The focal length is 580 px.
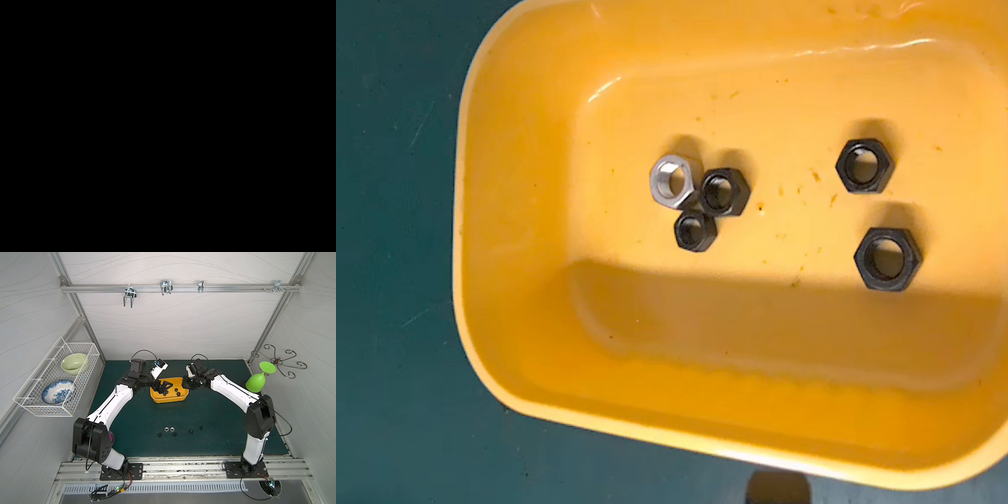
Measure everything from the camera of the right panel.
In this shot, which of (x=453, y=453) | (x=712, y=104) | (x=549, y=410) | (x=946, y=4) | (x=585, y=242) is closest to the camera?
(x=946, y=4)

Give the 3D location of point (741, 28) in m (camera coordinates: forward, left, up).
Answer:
(0.250, -0.032, 0.093)

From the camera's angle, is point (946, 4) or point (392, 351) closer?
point (946, 4)

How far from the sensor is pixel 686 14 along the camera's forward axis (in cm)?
24.6

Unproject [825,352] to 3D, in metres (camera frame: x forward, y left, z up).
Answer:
(0.246, -0.068, -0.040)

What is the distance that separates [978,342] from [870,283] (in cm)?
4.6

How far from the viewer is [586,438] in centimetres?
32.5

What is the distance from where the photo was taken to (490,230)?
0.29 meters

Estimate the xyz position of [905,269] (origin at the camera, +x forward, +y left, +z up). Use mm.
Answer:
(217, -93, -6)

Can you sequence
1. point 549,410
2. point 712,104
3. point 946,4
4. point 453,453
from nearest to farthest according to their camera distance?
point 946,4, point 549,410, point 712,104, point 453,453

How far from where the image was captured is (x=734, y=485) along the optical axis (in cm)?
27.6

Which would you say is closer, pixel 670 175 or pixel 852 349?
pixel 852 349

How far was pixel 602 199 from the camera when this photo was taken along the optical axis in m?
0.32

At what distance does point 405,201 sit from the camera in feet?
1.34

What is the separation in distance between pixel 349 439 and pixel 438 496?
0.09 m

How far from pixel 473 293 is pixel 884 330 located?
7.23 inches

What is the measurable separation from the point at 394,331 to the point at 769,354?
0.27m

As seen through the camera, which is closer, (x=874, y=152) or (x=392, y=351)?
(x=874, y=152)

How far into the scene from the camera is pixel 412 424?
1.312ft

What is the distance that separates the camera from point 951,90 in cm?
21.7

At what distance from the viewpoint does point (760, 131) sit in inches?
10.49

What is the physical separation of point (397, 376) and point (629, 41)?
261 millimetres

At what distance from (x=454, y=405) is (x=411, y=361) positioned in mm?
46
